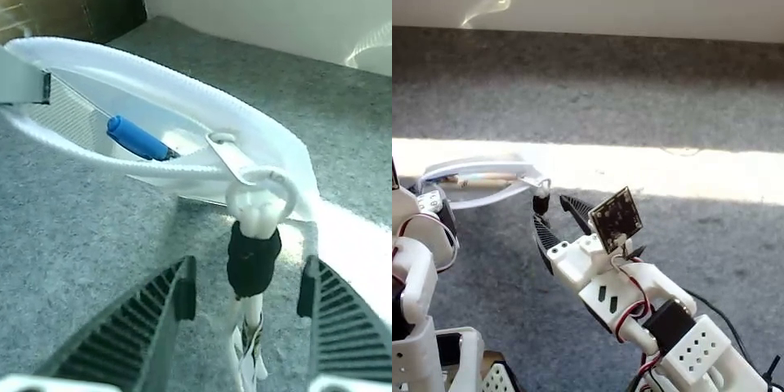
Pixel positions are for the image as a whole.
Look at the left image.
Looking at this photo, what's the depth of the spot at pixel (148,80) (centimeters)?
15 centimeters
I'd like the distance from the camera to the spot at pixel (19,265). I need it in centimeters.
33 centimeters
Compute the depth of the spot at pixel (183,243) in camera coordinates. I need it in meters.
0.31 meters
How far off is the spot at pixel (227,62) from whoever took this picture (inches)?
21 inches
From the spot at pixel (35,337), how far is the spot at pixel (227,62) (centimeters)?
42 centimeters
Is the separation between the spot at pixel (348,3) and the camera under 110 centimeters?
yes
